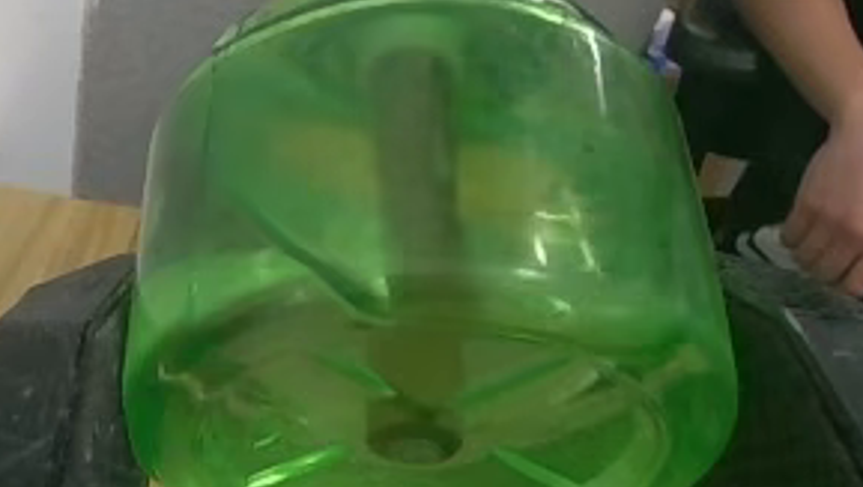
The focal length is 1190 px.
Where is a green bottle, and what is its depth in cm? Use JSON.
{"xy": [431, 318], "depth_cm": 7.1}
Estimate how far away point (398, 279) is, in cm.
7.1
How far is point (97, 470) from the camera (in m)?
0.072
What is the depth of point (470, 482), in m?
0.086
